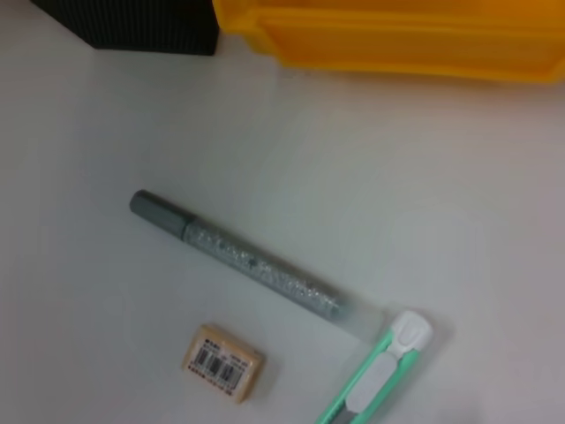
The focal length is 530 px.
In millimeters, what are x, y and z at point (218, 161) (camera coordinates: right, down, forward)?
(-34, -25, 260)

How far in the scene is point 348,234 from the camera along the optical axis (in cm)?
23.8

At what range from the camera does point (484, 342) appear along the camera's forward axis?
21.8 centimetres

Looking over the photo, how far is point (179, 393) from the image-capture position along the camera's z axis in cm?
24.8

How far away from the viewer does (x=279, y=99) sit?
0.257 m

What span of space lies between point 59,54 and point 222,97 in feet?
0.335

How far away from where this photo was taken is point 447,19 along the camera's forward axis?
17.8cm

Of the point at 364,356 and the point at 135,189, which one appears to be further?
the point at 135,189

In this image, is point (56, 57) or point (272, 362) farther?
point (56, 57)

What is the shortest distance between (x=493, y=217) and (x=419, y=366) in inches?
2.71

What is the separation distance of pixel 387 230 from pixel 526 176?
6.1 cm

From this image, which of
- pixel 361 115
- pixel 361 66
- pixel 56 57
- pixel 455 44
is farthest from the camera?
pixel 56 57

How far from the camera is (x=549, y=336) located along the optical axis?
0.695ft

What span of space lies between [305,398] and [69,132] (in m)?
0.182

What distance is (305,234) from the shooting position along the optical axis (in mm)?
243

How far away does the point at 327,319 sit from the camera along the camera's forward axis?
0.748 feet

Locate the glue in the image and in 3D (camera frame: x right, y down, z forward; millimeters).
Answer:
(237, 255), at (-23, 19, 237)

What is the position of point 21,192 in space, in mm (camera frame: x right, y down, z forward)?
(-142, -11, 288)
